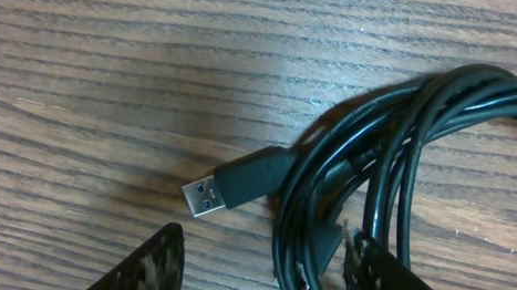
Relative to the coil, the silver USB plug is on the left in the image.
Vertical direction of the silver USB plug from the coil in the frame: down
